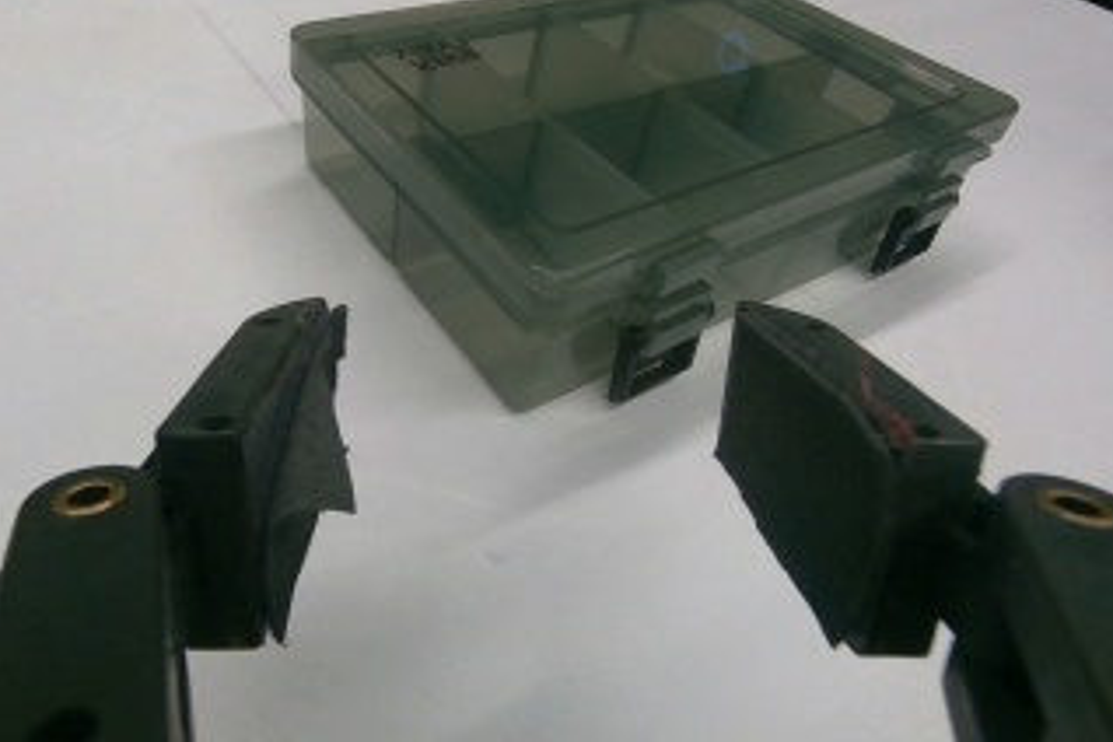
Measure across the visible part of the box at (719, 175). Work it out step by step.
Physical size ≈ 21.2 cm
Edge pixels: (358, 225), (1003, 136)
Size in pixels = √((1003 - 358)² + (225 - 136)²) = 651 px
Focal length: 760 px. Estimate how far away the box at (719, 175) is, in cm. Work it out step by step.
Depth = focal length · physical size / size in pixels = 760 · 21.2 / 651 = 24.7 cm
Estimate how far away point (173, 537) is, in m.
0.07
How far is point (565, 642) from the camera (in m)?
0.15
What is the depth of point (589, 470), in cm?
18.6
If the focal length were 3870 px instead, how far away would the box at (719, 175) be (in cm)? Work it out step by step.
Depth = focal length · physical size / size in pixels = 3870 · 21.2 / 651 = 126.0 cm
